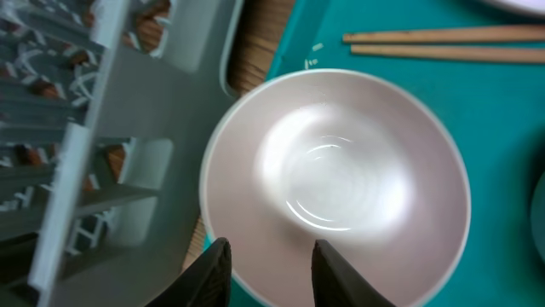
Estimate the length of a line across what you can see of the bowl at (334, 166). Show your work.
Physical size ≈ 12.2 cm
Edge pixels: (200, 187), (468, 187)
Size in the image = 468 - 200 = 268 px
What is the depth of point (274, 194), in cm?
16.5
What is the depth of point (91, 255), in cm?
12.2
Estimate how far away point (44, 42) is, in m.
0.201
